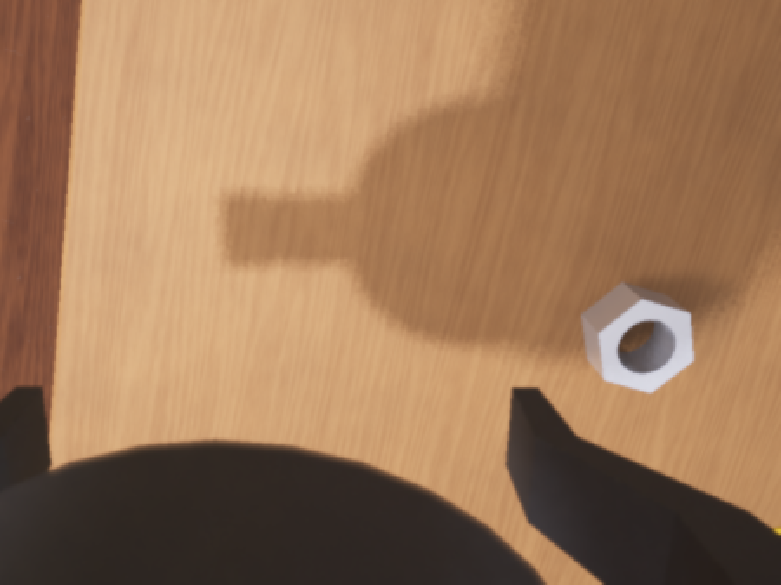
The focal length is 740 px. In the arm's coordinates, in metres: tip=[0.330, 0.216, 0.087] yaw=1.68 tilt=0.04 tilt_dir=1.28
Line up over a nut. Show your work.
Nut: at (653, 353)
Going straight down, the gripper lands at: (289, 226)
Offset right in the image ~ 0.132 m
Offset up in the image ~ -0.047 m
Image right, in the arm's axes = (cos(yaw), sin(yaw)) = (cos(1.68), sin(1.68)) = (-0.109, 0.994)
Image up, in the arm's axes = (-sin(yaw), cos(yaw)) = (-0.994, -0.109)
Move = offset right * image right + offset up * image up = 0.132 * (-0.109, 0.994) + (-0.047) * (-0.994, -0.109) = (0.032, 0.136) m
New position = tip + move = (0.330, 0.216) + (0.032, 0.136) = (0.362, 0.352) m
Length of the move = sqrt(0.032**2 + 0.136**2) = 0.140 m
Lined up before the move (within 0.02 m)? 0.140 >= 0.02, so no
